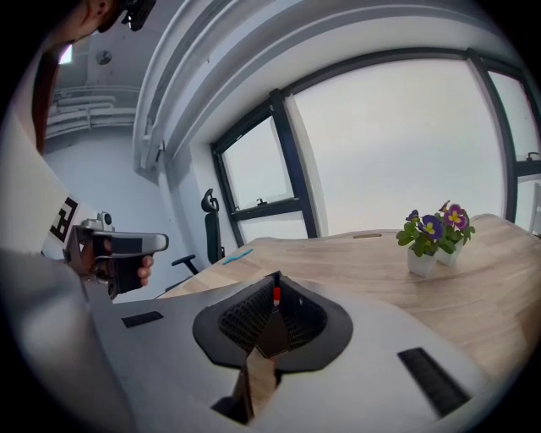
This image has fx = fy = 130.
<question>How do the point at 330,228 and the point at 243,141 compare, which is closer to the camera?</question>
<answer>point at 330,228</answer>
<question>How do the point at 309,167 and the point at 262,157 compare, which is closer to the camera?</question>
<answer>point at 309,167</answer>
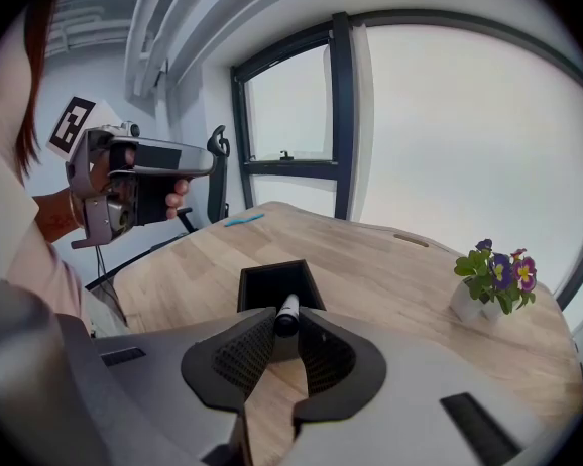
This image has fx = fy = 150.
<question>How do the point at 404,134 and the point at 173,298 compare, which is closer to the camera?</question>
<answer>point at 173,298</answer>
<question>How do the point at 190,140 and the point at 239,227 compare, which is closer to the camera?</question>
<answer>point at 239,227</answer>
